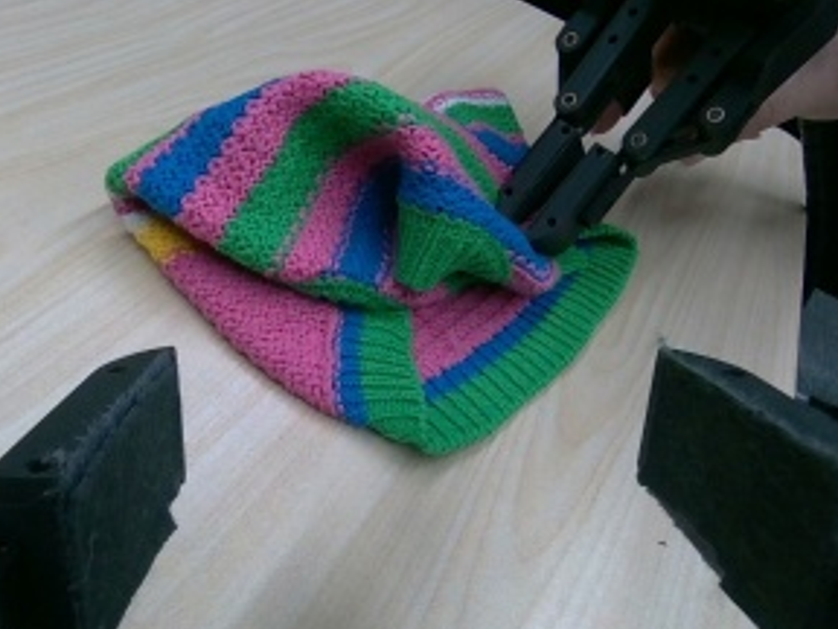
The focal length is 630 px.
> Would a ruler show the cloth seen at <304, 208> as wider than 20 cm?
No.
